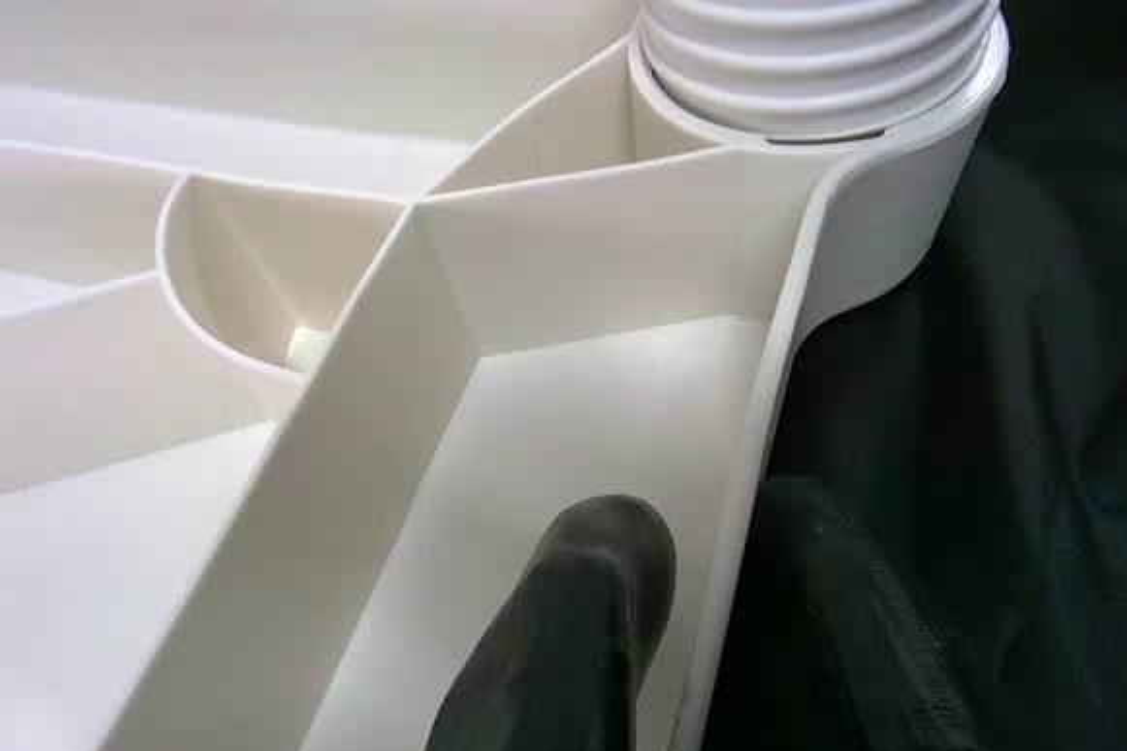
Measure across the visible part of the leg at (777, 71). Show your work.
Actual size ≈ 4.4 cm
Edges: (652, 71), (966, 71)
Size in pixels = 966 - 652 = 314 px
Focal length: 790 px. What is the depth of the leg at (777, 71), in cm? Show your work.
Depth = focal length × actual size / size in pixels = 790 × 4.4 / 314 = 11.1 cm
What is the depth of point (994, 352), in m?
0.125
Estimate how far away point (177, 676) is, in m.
0.095
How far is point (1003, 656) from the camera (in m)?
0.102
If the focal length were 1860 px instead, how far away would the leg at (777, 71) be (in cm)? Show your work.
Depth = focal length × actual size / size in pixels = 1860 × 4.4 / 314 = 26.1 cm
